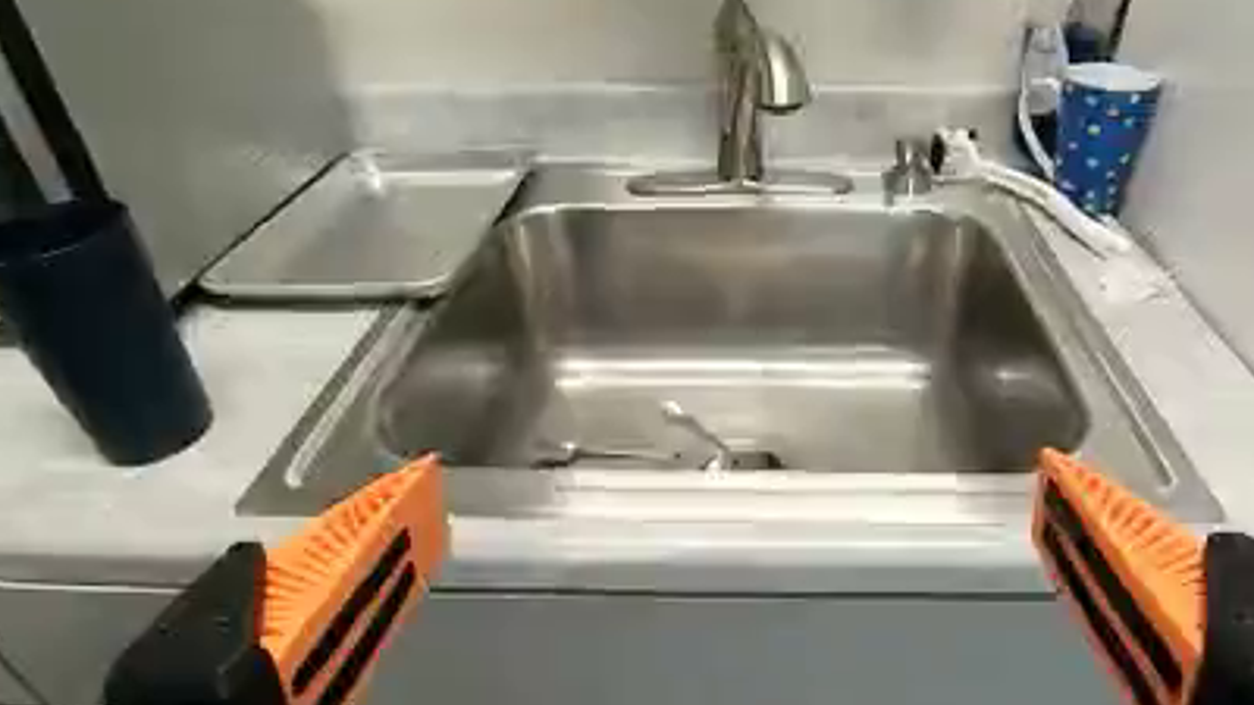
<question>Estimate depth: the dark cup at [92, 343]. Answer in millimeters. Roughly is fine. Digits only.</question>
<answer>456</answer>
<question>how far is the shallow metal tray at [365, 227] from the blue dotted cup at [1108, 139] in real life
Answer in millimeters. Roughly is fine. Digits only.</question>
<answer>771</answer>
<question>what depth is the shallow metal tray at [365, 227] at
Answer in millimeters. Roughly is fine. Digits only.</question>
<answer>796</answer>
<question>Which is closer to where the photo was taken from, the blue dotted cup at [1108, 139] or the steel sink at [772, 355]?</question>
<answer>blue dotted cup</answer>
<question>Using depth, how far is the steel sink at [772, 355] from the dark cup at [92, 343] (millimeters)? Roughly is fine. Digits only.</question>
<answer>629</answer>
